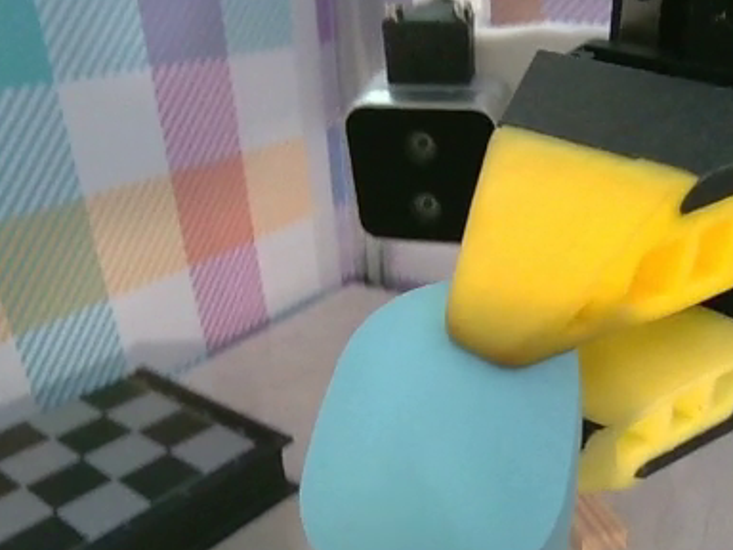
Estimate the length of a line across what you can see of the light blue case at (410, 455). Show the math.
Physical span: about 4.0 cm
Edges: (316, 424), (571, 509)
Apparent span = sqrt((571 - 316)^2 + (509 - 424)^2) = 269 px
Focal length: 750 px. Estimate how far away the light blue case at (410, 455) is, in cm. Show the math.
Distance = focal length * physical span / apparent span = 750 * 4.0 / 269 = 11.2 cm
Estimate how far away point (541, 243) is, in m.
0.112
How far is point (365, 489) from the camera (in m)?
0.107
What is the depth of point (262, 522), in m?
0.488
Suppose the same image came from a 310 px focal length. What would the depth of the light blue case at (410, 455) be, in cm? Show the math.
Distance = focal length * physical span / apparent span = 310 * 4.0 / 269 = 4.6 cm
